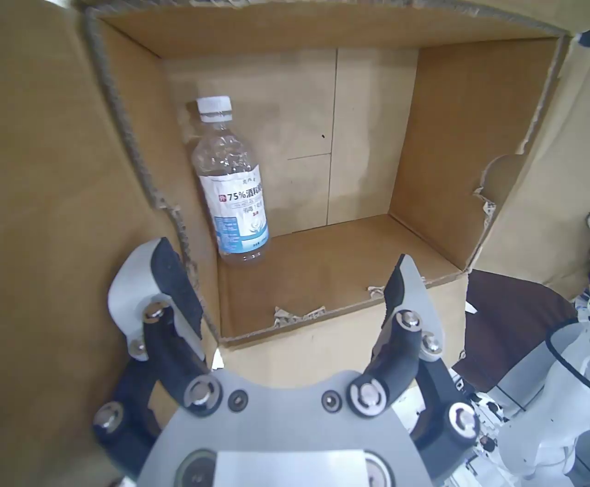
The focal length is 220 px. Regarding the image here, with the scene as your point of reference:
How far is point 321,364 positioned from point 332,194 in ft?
0.725

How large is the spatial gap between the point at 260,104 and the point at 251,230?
0.451ft

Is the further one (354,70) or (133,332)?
(354,70)

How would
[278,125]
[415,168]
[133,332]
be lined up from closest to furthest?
[133,332] < [278,125] < [415,168]

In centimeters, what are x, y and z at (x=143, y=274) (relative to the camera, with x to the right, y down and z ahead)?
(-5.7, 1.1, 8.6)

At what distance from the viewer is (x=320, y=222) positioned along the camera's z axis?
0.336 meters

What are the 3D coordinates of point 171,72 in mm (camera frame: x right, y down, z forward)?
(-110, -165, 199)

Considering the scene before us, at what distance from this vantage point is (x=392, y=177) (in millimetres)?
335

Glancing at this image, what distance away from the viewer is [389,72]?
255 millimetres

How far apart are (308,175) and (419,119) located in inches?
6.22

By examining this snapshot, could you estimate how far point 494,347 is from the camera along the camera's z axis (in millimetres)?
584

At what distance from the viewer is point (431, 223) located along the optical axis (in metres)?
0.289

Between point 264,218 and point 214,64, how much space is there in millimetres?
160

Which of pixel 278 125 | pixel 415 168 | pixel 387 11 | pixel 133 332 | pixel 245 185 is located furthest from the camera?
pixel 415 168

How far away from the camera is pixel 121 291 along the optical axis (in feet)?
0.268

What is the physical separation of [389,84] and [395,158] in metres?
0.097

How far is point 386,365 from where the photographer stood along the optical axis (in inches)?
2.69

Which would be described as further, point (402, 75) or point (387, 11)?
point (402, 75)

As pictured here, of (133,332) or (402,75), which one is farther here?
(402,75)

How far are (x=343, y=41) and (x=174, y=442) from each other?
0.284 metres

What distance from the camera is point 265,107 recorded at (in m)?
0.239

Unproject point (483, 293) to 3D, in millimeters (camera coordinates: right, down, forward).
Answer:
(648, 156, 692)

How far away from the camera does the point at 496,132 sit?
0.193 metres
